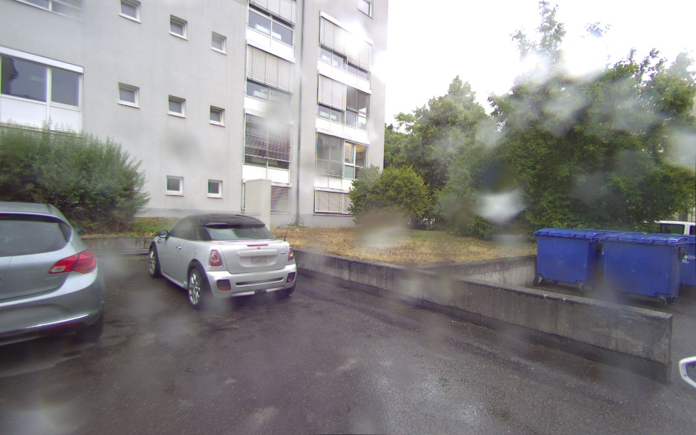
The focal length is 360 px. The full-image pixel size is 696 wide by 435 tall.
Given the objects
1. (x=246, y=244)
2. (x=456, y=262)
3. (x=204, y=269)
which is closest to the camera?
(x=204, y=269)

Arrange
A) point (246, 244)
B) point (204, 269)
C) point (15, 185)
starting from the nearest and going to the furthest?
point (204, 269), point (246, 244), point (15, 185)

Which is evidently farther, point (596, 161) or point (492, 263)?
point (596, 161)

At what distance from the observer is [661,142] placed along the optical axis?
11174 mm

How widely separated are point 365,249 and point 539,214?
7.62 m

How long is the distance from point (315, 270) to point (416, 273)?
2624mm

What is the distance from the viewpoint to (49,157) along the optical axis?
802 cm

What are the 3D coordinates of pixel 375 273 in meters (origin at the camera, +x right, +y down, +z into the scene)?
(0.42, 0.85, 5.98)

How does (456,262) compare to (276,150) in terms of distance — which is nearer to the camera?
(456,262)

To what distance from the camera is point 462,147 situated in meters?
14.9

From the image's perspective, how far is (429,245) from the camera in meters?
9.76

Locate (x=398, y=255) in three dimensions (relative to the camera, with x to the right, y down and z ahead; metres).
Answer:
(0.97, 0.69, 7.16)

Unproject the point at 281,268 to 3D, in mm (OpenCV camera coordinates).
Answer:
(-1153, 779, 5958)

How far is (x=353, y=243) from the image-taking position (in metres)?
9.70

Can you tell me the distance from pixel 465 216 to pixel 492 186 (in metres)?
1.45

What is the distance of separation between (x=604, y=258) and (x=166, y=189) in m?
14.6

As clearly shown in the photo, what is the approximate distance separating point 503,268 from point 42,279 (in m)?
7.46

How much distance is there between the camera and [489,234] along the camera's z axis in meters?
13.1

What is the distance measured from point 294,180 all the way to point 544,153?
1159 cm

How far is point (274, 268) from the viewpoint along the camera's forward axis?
19.8ft

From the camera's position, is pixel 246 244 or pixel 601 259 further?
pixel 601 259

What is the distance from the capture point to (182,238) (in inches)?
225

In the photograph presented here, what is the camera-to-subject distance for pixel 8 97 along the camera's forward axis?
1099 cm
